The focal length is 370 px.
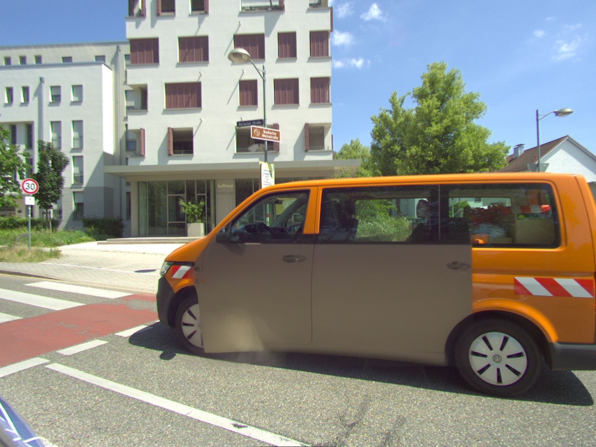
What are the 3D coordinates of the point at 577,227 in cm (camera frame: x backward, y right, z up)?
(-313, 234, -3)

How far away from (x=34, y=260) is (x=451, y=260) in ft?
47.5

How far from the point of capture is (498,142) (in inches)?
1074

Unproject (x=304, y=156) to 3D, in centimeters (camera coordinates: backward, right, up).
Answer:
(-2308, 39, 405)

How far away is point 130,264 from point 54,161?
17025mm

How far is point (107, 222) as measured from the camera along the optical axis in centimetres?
2606

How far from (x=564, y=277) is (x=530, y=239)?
44 centimetres

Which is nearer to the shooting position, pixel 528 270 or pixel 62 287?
pixel 528 270

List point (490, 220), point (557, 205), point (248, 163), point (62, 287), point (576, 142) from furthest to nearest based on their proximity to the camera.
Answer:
point (576, 142), point (248, 163), point (62, 287), point (557, 205), point (490, 220)

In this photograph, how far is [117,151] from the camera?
104ft

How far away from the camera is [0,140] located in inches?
657

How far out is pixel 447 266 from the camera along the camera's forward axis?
323cm

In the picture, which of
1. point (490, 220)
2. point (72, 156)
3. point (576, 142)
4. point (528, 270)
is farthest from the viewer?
point (576, 142)

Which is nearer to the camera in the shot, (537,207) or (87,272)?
(537,207)

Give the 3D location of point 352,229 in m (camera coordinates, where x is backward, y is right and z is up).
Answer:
(-3.55, 0.52, -0.05)

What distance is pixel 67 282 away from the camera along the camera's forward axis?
9.08m

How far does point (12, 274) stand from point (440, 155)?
2519 cm

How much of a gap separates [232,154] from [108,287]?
52.2 feet

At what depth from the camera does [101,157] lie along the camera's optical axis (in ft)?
99.7

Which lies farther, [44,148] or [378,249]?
[44,148]

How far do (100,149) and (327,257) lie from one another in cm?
3209

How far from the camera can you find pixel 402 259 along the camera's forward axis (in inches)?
132

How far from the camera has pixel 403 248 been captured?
3366mm
